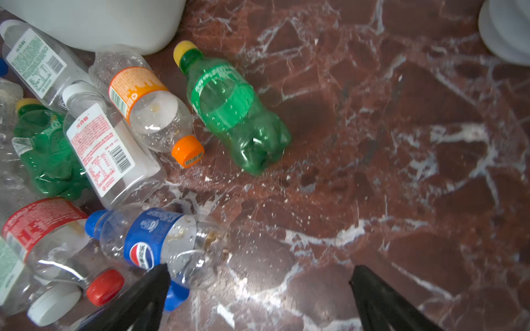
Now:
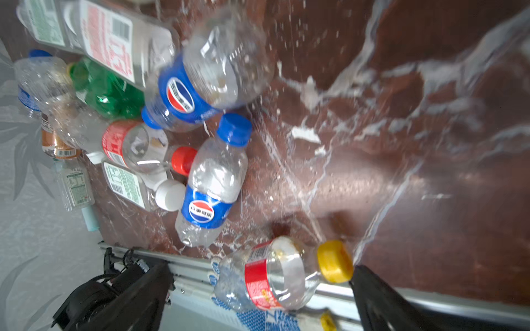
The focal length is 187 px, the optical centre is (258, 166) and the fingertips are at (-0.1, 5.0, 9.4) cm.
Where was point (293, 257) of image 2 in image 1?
out of view
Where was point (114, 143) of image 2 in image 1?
[27, 232]
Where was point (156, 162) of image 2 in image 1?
[69, 270]
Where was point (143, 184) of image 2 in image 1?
[29, 276]
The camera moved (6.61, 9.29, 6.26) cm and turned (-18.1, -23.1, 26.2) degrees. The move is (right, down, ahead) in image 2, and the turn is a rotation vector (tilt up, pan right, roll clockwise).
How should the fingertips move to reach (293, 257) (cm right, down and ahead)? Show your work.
Same point in image 1: out of view, so can't triangulate
Estimated depth ~ 17.0 cm
Right of the camera ~ 3.2 cm
Down from the camera ~ 7.8 cm
Offset = (right, down, depth) - fingertips = (3.2, 7.8, 17.0) - (-0.1, 5.0, 9.4) = (3.3, 2.8, 7.6) cm
Would the fingertips close on that exact spot? no
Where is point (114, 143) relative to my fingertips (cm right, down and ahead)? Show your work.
Same point in image 1: (27, 232)
Lens distortion: small
Without the rotation = (27, 232) rotated by (18.1, 23.1, -26.2) degrees = (190, 212)
Shift in x = 190 - 114 = 76 px
Pixels from centre = 190 - 258 = -68 px
Depth = (focal length * move right - pixels from centre * move ahead) / shift = (187 * 6.61 - (-68) * 6.26) / 76 = (1236.07 - (-425.68)) / 76 = 1661.75 / 76 = 21.9 cm
Right of the camera = (x - centre x) * depth / focal length = (114 - 258) * 21.9 / 187 = -16.9 cm
Down from the camera = (y - centre y) * depth / focal length = (143 - 166) * 21.9 / 187 = -2.7 cm
Offset = (right, down, depth) - fingertips = (-16.9, -2.7, 21.9) - (-0.1, 5.0, 9.4) = (-16.8, -7.7, 12.5) cm
Would the fingertips close on that exact spot? no
